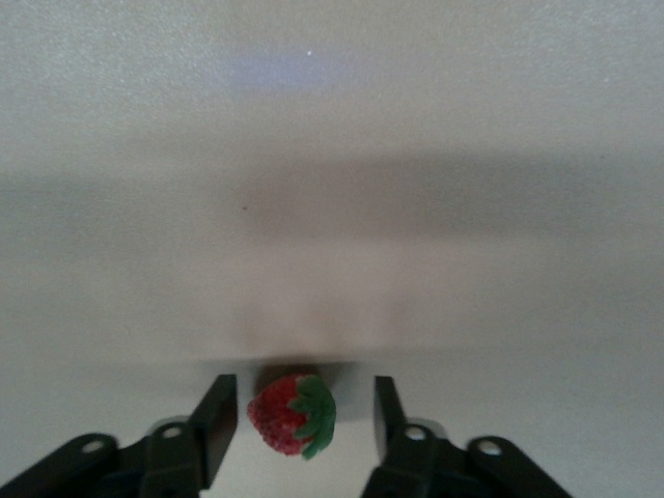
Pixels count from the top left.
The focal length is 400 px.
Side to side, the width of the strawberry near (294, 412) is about 0.030 metres.
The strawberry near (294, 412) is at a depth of 0.150 metres.
